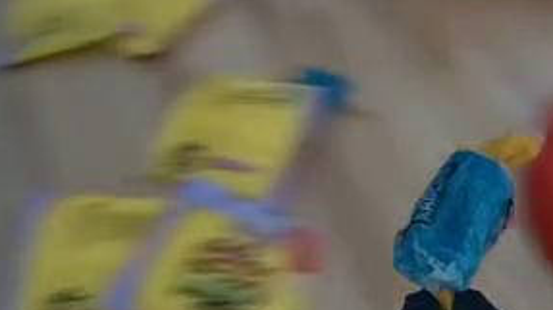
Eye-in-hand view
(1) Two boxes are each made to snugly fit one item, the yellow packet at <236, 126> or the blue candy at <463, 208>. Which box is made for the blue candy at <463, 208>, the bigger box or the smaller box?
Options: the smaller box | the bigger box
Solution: the smaller box
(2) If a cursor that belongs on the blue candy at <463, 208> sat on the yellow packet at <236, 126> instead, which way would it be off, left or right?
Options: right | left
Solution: left
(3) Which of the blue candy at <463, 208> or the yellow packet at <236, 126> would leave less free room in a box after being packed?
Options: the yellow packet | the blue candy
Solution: the yellow packet
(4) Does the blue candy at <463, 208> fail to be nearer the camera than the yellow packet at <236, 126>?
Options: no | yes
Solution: no
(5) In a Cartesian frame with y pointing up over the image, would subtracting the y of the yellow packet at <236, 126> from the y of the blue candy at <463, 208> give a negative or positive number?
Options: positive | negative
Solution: negative
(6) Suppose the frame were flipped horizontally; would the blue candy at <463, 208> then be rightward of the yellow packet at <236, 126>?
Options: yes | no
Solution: no
